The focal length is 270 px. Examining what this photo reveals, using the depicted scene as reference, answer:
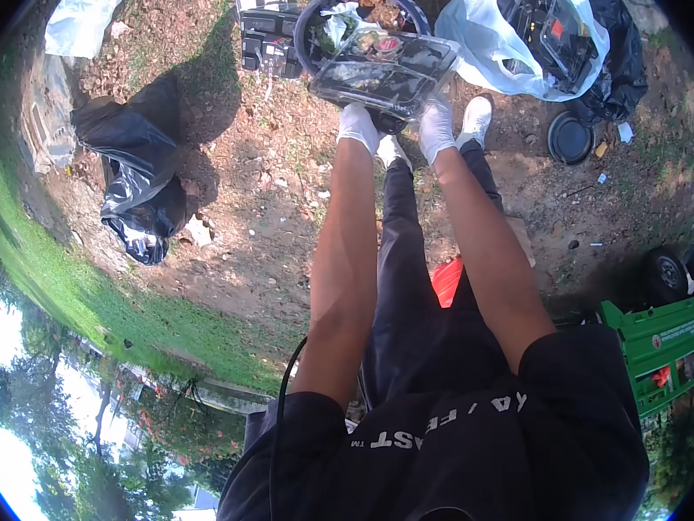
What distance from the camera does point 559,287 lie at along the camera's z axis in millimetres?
1479

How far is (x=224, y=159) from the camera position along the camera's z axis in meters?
1.273

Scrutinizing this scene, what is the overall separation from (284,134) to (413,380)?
113.4 cm

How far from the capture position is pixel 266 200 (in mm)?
1462

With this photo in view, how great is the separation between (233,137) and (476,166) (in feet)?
3.690

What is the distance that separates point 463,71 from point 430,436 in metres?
1.096

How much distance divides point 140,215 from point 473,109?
166.5 centimetres

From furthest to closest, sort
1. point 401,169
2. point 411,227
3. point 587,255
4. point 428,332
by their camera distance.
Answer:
point 587,255
point 401,169
point 411,227
point 428,332

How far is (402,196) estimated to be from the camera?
2.840 feet

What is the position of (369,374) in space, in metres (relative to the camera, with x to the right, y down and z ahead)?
(0.044, 0.221, 0.485)

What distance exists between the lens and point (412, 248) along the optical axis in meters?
0.680

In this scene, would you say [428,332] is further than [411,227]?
No

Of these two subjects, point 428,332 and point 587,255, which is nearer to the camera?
point 428,332

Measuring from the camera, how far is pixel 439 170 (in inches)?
15.25

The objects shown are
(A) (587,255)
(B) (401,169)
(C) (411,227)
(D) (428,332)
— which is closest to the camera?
(D) (428,332)

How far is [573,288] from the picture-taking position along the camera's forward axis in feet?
4.763

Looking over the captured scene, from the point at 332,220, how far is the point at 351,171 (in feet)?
0.252

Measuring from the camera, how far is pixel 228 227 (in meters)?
1.693

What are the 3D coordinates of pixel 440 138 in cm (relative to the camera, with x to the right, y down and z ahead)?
(14.9, -19.5, 37.3)

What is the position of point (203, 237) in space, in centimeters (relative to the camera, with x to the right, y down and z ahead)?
(-108.2, -18.1, 180.1)

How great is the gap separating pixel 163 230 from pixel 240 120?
2.388 ft

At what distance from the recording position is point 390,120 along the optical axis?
0.411 metres

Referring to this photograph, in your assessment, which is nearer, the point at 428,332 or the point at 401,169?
the point at 428,332
